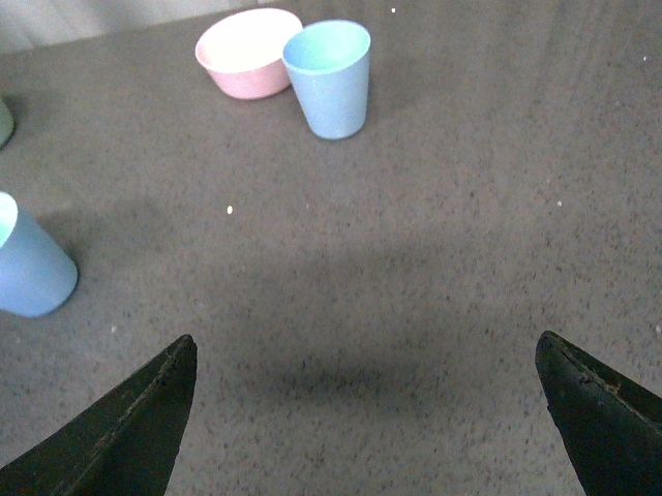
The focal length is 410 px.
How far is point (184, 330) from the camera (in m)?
0.31
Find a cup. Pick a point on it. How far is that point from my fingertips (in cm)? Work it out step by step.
Where the fingertips would meet: pixel (363, 345), depth: about 10.0 cm
Cup: pixel (327, 56), depth: about 38.3 cm
Forward = object depth - fingertip depth = 38.3 - 10.0 = 28.3 cm
Right of the fingertips: about -1.2 cm
Down from the fingertips: about -20.7 cm
Total distance = sqrt(forward^2 + right^2 + down^2) = sqrt(28.3^2 + (-1.2)^2 + (-20.7)^2) = 35.1 cm
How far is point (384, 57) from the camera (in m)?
0.47
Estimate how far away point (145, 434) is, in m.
0.07
